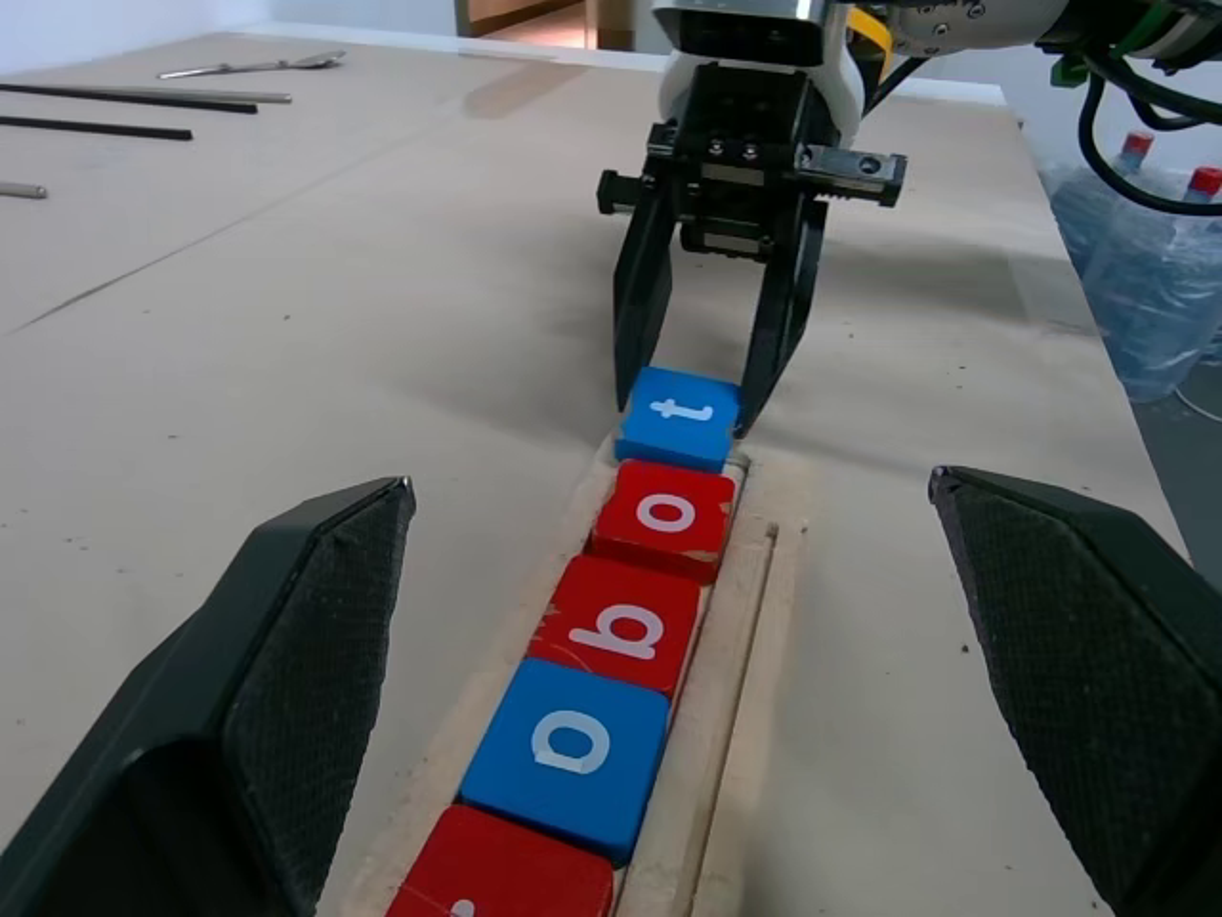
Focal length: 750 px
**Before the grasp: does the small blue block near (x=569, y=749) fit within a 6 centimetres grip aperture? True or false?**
true

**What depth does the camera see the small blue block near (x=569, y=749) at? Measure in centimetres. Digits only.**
13.2

